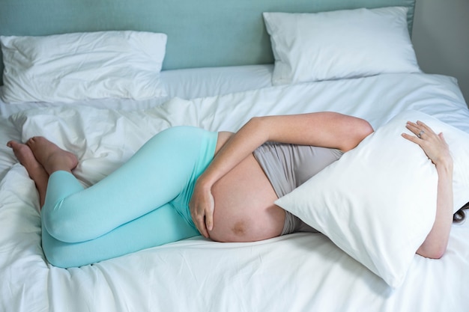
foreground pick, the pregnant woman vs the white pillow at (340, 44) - the pregnant woman
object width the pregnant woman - 0.4 metres
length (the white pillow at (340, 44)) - 0.7 metres
